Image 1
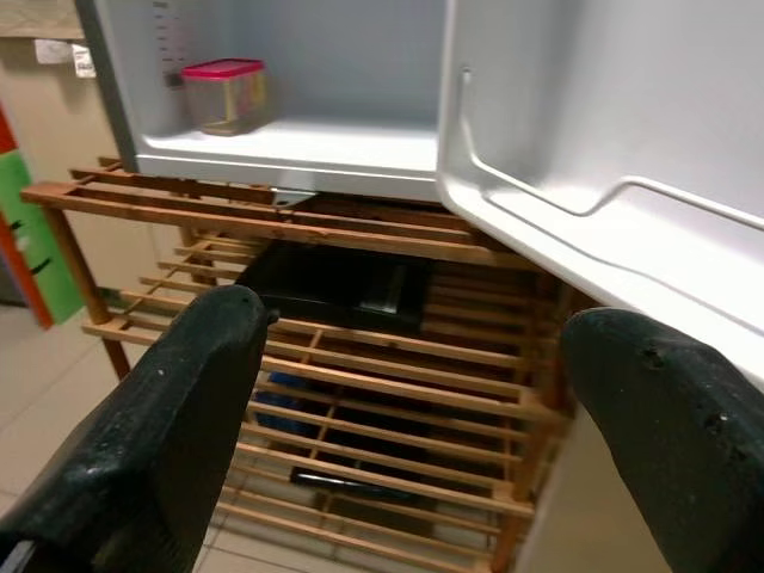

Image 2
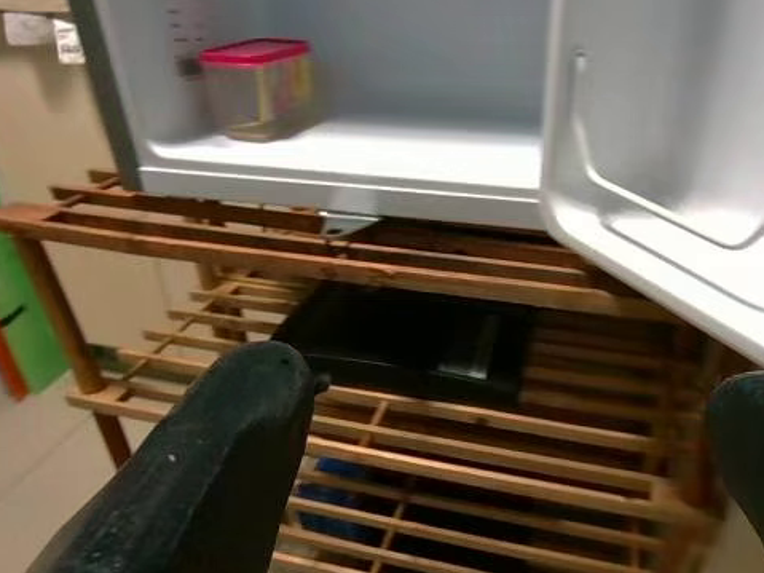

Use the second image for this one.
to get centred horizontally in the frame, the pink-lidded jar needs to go right.
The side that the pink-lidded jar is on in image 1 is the left.
